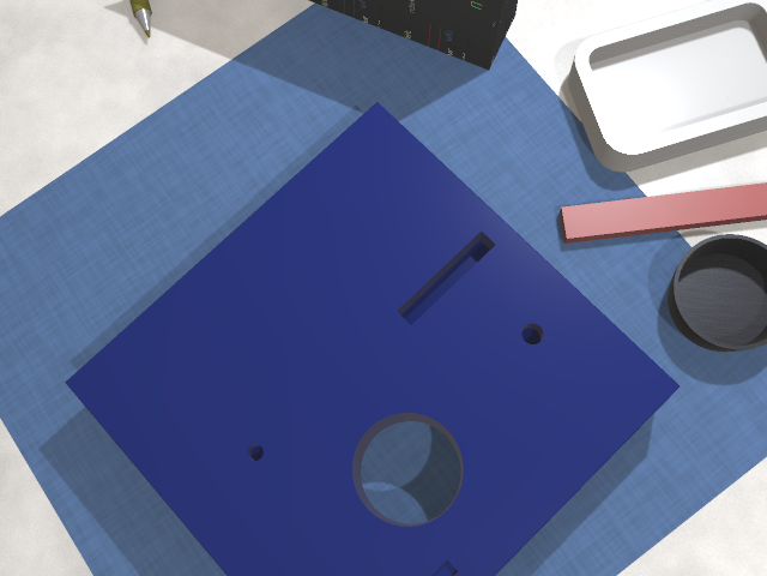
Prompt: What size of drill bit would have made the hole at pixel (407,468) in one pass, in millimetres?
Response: 49 mm

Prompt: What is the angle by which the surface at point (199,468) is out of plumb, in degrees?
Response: 90 degrees

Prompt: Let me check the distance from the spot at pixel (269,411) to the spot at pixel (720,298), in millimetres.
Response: 229 mm

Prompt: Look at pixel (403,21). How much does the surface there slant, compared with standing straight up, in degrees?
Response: 12 degrees

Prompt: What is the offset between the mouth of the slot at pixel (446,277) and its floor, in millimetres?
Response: 15 mm

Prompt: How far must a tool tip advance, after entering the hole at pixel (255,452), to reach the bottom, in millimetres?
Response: 8 mm

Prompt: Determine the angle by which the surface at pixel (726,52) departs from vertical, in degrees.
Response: 90 degrees

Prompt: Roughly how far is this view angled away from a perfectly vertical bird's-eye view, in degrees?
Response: 15 degrees

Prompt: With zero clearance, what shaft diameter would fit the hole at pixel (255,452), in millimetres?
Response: 7 mm

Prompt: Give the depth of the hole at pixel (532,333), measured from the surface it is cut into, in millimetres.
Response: 11 mm

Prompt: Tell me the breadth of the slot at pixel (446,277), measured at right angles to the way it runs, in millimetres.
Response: 10 mm

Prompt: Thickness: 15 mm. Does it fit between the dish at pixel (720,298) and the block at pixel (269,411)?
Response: yes

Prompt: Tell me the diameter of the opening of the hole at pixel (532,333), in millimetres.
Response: 10 mm

